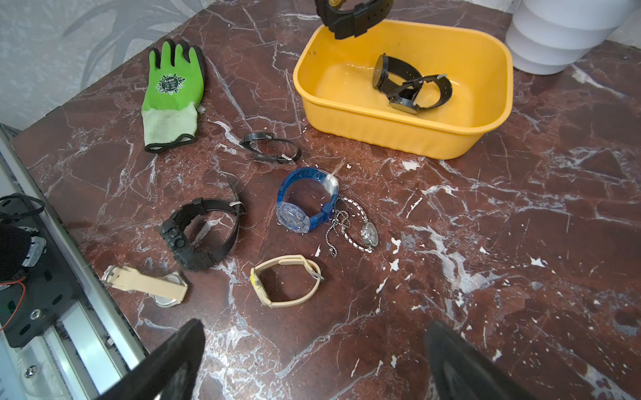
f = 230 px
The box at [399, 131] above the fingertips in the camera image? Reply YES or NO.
YES.
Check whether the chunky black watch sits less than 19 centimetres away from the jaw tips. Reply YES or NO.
NO.
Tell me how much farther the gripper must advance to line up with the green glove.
34.3 centimetres.
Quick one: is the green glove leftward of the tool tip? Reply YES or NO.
YES.
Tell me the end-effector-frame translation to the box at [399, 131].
9.7 centimetres to the right; 3.9 centimetres up; 20.5 centimetres forward.
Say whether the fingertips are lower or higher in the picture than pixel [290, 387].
Higher.
